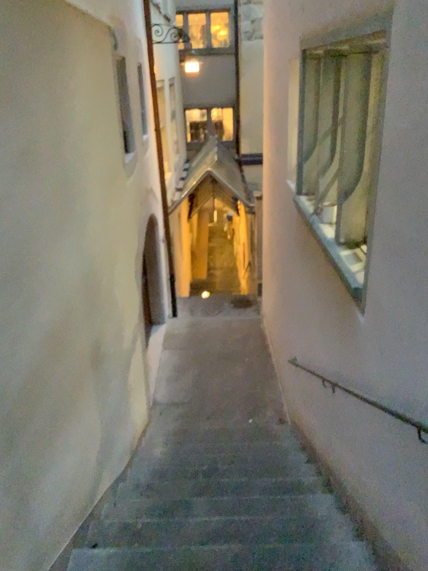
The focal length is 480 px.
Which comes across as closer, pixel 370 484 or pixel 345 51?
pixel 370 484

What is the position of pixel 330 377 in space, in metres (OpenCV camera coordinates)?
(0.85, 0.71, 3.45)

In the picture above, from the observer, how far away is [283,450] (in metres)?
4.34

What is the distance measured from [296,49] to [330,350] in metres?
2.79

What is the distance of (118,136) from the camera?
4113 millimetres

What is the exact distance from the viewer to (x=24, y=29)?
2025 mm

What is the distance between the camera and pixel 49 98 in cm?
232

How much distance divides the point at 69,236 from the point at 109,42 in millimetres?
2177

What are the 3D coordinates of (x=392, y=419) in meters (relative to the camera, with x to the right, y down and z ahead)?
(0.87, 0.68, 2.32)

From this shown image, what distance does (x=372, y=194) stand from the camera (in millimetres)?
2328

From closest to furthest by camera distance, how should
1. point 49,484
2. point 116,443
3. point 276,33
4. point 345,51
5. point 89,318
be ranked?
point 49,484, point 89,318, point 345,51, point 116,443, point 276,33

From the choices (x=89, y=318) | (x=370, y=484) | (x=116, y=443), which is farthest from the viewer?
(x=116, y=443)

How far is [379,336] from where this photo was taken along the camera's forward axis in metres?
2.31

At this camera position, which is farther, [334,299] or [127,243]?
[127,243]

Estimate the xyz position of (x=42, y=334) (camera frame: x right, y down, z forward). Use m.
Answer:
(-0.76, 0.25, 2.12)

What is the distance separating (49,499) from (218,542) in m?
0.96

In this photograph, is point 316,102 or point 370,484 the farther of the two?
point 316,102

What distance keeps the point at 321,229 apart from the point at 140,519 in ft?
7.79

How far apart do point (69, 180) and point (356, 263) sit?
1.72 meters

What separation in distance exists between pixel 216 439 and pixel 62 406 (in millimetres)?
2714

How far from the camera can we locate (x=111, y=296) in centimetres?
362

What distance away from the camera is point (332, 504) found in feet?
10.2

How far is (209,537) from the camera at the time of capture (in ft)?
8.57
